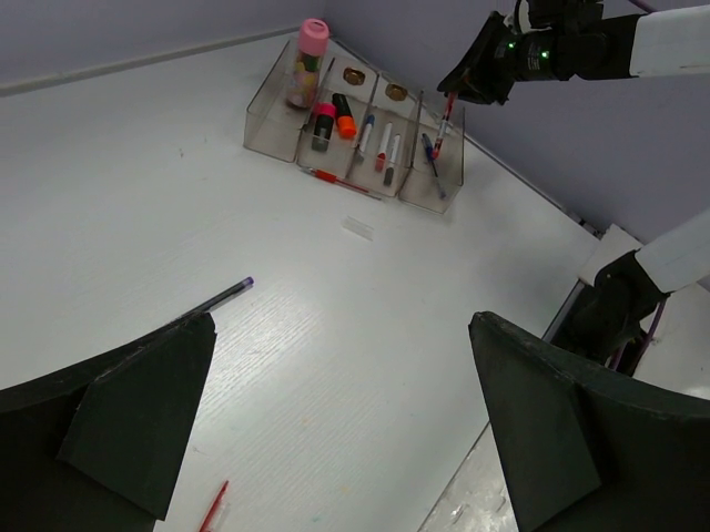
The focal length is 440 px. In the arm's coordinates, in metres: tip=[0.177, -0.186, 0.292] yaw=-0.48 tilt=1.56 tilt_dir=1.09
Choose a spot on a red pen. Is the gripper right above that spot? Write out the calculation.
Red pen: at (215, 507)
Where the gripper would land: (258, 494)
Gap right in the image ~ -0.032 m
Gap up in the image ~ -0.011 m
Image right, in the arm's axes = (cos(yaw), sin(yaw)) = (cos(-0.48), sin(-0.48)) = (0.887, -0.462)
Image up, in the arm's axes = (-sin(yaw), cos(yaw)) = (0.462, 0.887)
Move = gap right * image right + gap up * image up = -0.032 * (0.887, -0.462) + (-0.011) * (0.462, 0.887) = (-0.033, 0.005) m
Goal = tip + move = (0.177, -0.186) + (-0.033, 0.005) = (0.144, -0.181) m
Length of the move = sqrt((-0.033)**2 + 0.005**2) = 0.033 m
Lined up (within 0.02 m)? 0.033 >= 0.02, so no
